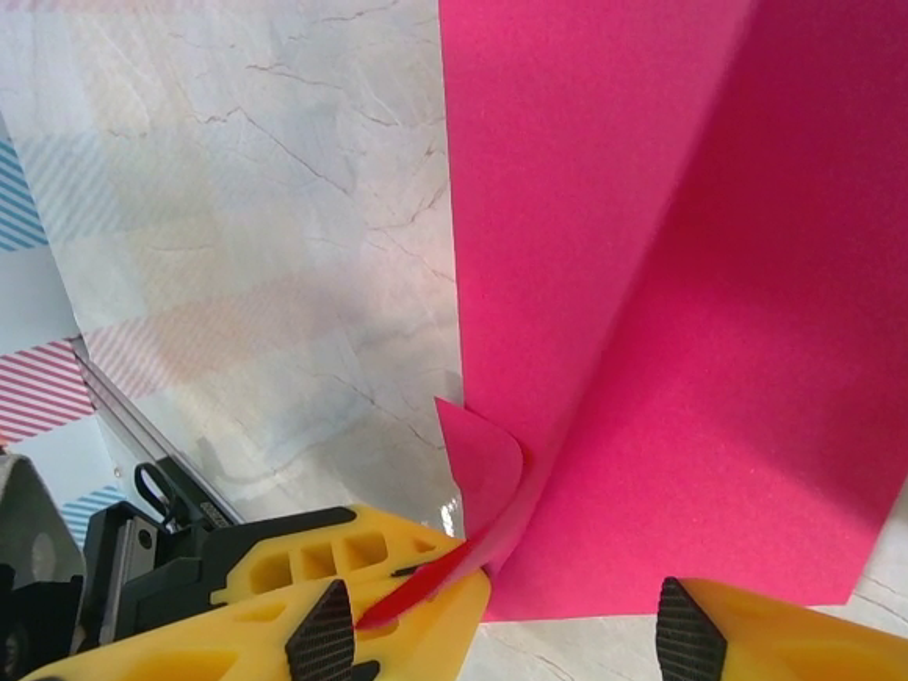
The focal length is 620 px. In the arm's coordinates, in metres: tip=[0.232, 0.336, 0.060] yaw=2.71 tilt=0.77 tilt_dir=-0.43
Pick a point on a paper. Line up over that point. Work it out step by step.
Paper: pixel (742, 399)
Spot straight below the gripper: (668, 473)
Error right in the image ≈ 0.012 m
Error up in the image ≈ 0.020 m
Image right, in the arm's axes = (cos(yaw), sin(yaw)) = (cos(2.71), sin(2.71)) = (-0.908, 0.418)
Image up, in the arm's axes = (-sin(yaw), cos(yaw)) = (-0.418, -0.908)
Move = error right * image right + error up * image up = 0.012 * (-0.908, 0.418) + 0.020 * (-0.418, -0.908) = (-0.019, -0.013) m
New position = tip + move = (0.232, 0.336) + (-0.019, -0.013) = (0.213, 0.323) m
Distance to move = sqrt((-0.019)^2 + (-0.013)^2) = 0.023 m
Lined up before moving (within 0.02 m)? 0.023 >= 0.02, so no
